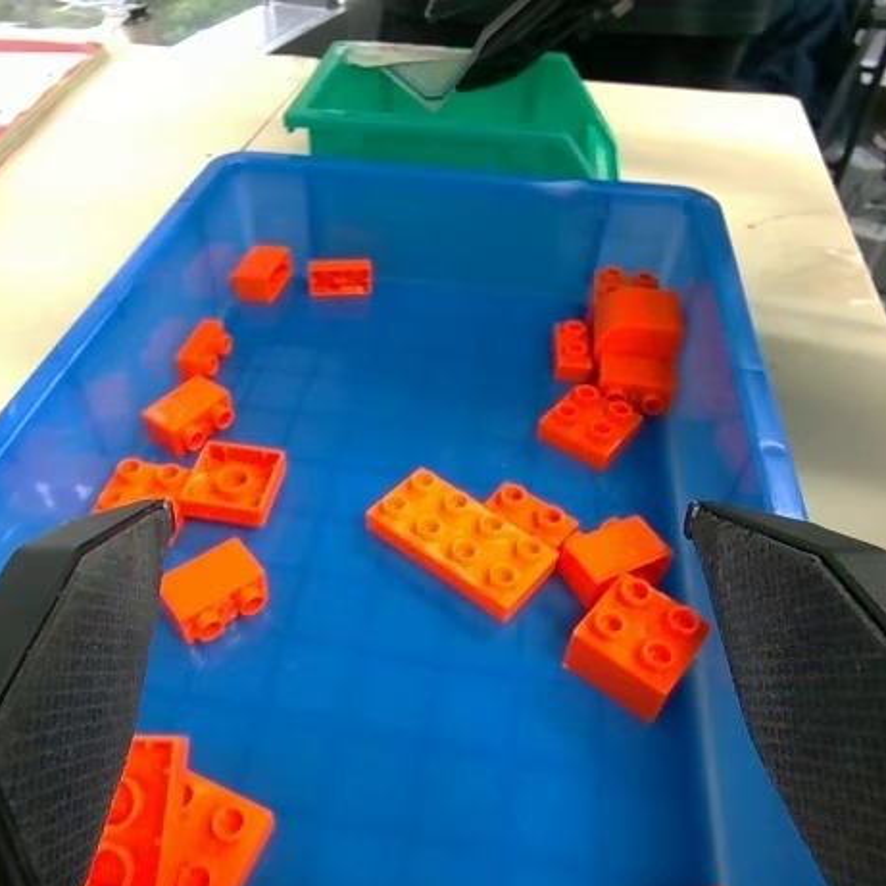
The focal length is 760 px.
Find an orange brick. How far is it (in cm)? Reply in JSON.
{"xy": [429, 519], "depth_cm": 25.6}
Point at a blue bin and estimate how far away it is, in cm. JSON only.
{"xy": [446, 777], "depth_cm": 20.7}
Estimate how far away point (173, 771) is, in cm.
17.5
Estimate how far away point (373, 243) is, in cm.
37.2
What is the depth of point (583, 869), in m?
0.189
